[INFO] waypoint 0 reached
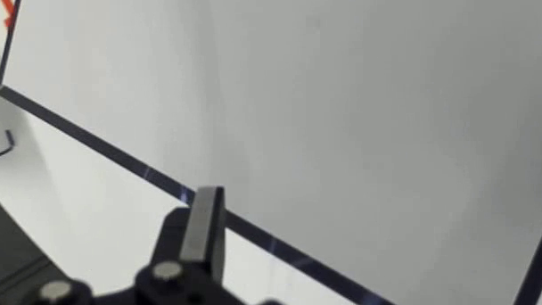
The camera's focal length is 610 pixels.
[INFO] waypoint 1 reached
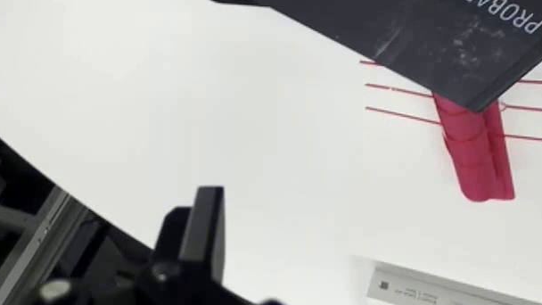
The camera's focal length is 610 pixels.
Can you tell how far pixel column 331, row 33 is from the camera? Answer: Pixel column 331, row 33 has a depth from the camera of 356 millimeters.
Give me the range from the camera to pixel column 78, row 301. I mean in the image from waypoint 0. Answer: The range from the camera to pixel column 78, row 301 is 108 millimeters.
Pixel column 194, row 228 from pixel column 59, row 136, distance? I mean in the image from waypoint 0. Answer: The distance from pixel column 194, row 228 to pixel column 59, row 136 is 474 millimeters.
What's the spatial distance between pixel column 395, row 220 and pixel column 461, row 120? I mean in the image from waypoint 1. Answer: Straight-line distance, pixel column 395, row 220 to pixel column 461, row 120: 221 millimeters.
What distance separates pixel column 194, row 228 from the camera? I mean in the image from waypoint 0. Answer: Along the camera's viewing axis, pixel column 194, row 228 is 137 millimeters out.
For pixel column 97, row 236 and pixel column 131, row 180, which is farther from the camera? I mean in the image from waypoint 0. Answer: Seen from the camera, of pixel column 97, row 236 and pixel column 131, row 180 the further one is pixel column 97, row 236.
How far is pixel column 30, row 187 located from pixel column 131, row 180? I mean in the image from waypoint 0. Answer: Going straight from pixel column 30, row 187 to pixel column 131, row 180 covers 202 millimeters.
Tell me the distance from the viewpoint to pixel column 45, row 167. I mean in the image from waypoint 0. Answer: Measured from the camera, pixel column 45, row 167 is 619 millimeters away.
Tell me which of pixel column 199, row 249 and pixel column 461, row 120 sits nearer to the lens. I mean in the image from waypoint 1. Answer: Looking at pixel column 199, row 249 and pixel column 461, row 120, what sits nearer the lens is pixel column 199, row 249.
